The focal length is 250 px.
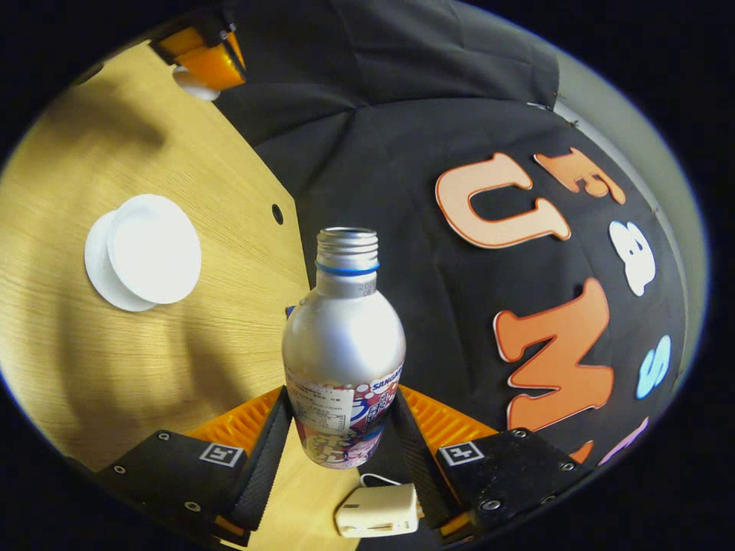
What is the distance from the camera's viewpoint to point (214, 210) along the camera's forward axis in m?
0.288

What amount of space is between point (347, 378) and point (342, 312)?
0.095 ft

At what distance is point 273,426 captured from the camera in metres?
0.088

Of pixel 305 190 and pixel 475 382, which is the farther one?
pixel 305 190

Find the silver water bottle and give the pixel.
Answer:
(344, 344)

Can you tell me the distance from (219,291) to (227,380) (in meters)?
0.122

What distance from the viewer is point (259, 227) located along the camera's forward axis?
407 millimetres

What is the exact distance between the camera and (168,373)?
0.470 ft

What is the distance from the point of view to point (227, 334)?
24.5 centimetres

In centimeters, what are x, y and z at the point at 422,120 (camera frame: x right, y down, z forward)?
(18.1, -52.5, 58.7)

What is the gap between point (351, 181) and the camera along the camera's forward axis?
0.562 metres

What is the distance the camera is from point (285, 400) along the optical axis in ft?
0.387

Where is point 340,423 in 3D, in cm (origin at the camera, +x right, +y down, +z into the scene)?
(-1.1, 7.9, 9.6)

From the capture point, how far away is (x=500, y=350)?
404 millimetres

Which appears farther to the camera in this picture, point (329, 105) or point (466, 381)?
point (329, 105)

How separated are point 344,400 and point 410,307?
41.1cm

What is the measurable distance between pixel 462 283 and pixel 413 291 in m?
0.104
